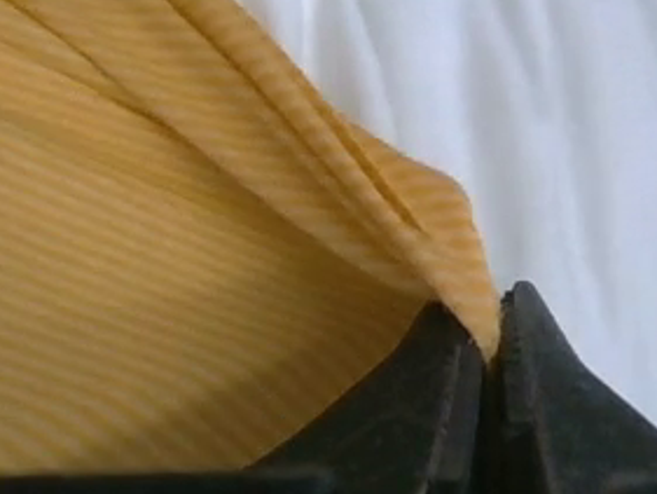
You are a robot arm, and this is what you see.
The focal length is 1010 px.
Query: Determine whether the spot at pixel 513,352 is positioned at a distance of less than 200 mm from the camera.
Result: yes
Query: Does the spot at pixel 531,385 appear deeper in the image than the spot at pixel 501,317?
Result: no
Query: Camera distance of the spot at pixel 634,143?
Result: roughly 184 mm
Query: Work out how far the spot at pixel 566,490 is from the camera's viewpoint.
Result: roughly 71 mm
